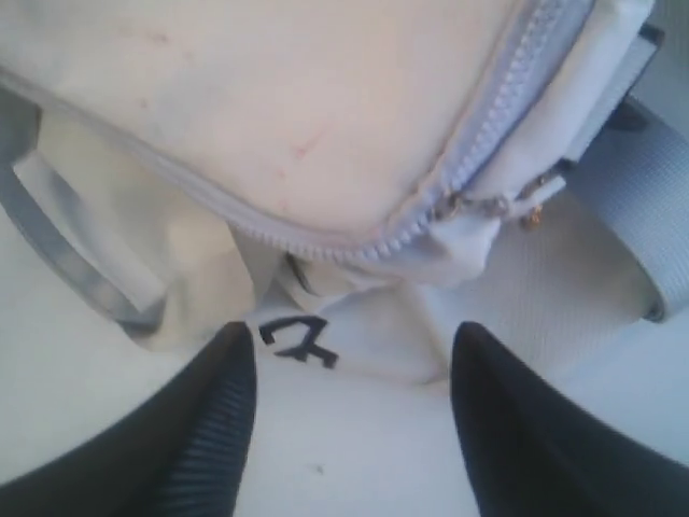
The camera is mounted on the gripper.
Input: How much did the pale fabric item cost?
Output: The photo can't tell us its price.
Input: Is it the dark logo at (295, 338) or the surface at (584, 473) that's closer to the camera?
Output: The surface at (584, 473).
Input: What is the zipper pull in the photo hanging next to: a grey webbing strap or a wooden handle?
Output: a grey webbing strap
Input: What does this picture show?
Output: A close-up of a pale fabric bag or pouch with a zipper and grey straps on a light surface, with two dark gripper fingers at the bottom edge.
